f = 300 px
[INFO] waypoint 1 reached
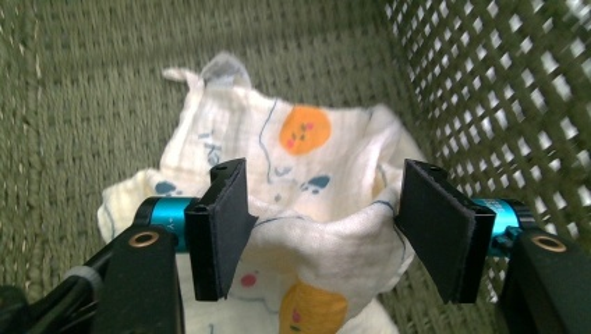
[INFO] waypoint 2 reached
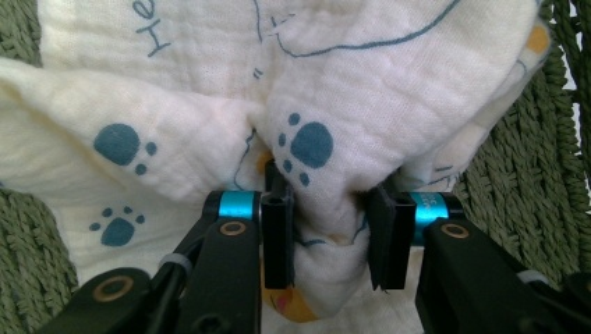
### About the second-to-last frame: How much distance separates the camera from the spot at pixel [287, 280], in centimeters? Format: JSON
{"value_cm": 12.3}

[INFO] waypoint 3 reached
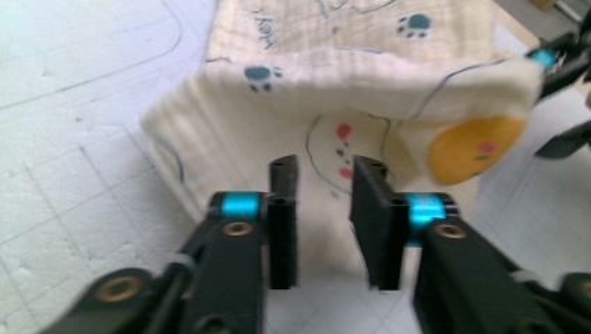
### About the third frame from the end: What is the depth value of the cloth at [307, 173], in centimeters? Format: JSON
{"value_cm": 18.8}

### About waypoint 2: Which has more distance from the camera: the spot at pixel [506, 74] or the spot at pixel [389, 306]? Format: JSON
{"value": "spot at pixel [389, 306]"}

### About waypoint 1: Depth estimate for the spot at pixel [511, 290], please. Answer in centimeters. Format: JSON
{"value_cm": 6.7}

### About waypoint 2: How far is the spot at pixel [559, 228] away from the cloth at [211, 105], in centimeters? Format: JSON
{"value_cm": 14.5}

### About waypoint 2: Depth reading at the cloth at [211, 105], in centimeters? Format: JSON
{"value_cm": 9.1}

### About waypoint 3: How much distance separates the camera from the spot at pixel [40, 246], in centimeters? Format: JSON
{"value_cm": 11.0}

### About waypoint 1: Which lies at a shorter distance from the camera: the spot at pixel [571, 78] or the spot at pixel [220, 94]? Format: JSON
{"value": "spot at pixel [571, 78]"}

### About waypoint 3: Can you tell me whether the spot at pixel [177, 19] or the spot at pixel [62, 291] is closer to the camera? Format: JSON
{"value": "spot at pixel [62, 291]"}

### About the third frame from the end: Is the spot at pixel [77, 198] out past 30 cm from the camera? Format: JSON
{"value": false}

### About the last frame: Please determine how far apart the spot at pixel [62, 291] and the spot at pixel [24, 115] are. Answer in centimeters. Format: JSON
{"value_cm": 7.8}

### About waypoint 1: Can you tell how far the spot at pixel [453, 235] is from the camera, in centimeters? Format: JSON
{"value_cm": 7.3}

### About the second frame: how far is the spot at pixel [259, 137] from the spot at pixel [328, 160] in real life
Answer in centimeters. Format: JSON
{"value_cm": 2.5}

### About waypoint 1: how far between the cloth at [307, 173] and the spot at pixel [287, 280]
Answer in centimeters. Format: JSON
{"value_cm": 7.8}

